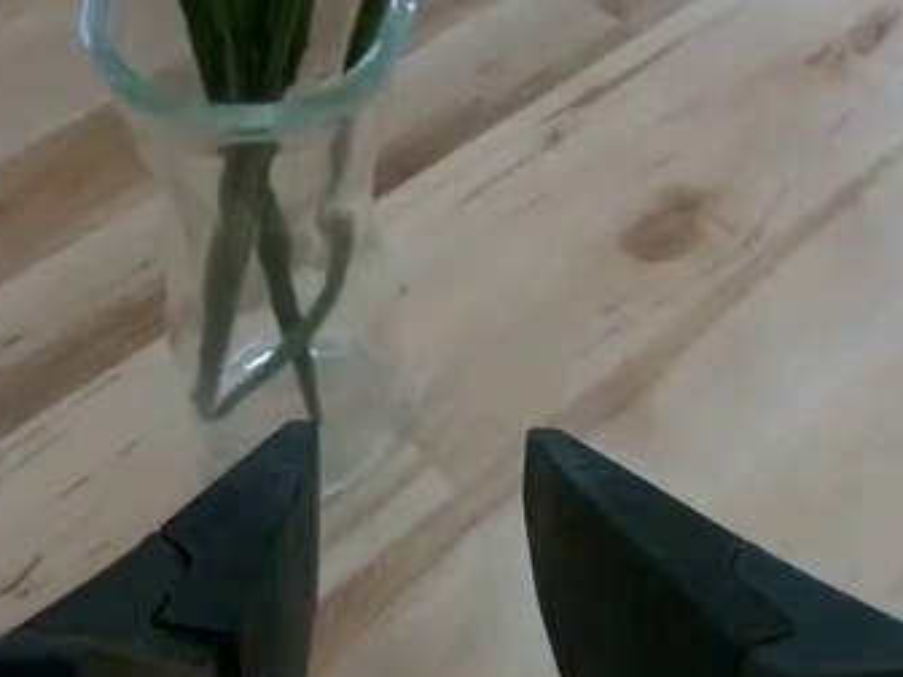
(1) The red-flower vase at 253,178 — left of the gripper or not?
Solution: Yes
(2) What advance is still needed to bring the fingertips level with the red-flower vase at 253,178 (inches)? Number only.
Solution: 1.5
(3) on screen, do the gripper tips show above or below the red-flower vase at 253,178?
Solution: Below
